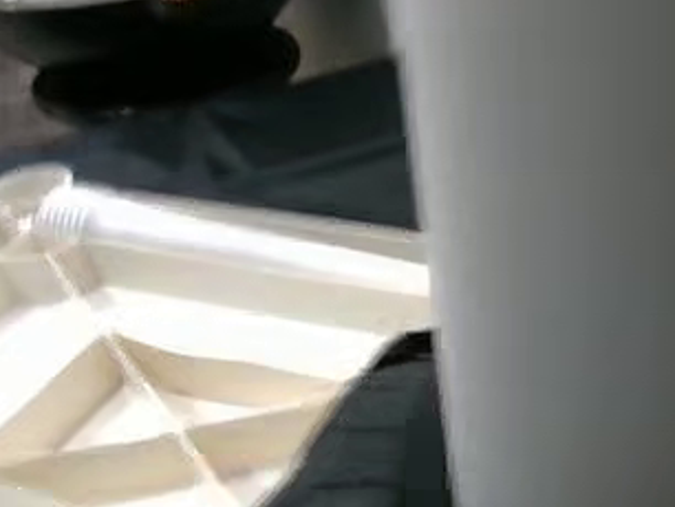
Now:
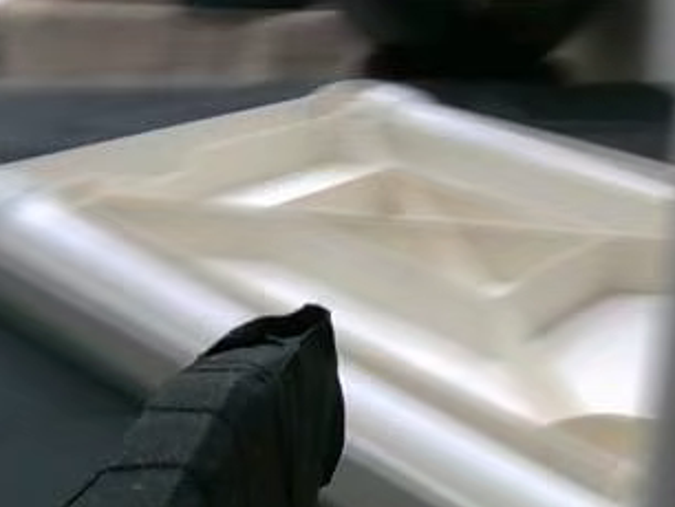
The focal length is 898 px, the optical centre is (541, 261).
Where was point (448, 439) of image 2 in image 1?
out of view
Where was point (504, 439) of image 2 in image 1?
out of view
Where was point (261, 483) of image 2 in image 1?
on the gripper
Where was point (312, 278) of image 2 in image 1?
out of view
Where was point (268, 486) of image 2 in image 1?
on the gripper
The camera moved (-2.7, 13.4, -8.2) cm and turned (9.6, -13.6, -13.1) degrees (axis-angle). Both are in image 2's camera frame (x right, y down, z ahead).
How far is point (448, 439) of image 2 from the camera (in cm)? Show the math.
In image 1: out of view, so can't triangulate
Depth by eye ≈ 31.5 cm
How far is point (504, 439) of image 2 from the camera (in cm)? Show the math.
In image 1: out of view, so can't triangulate
Depth by eye ≈ 31.8 cm
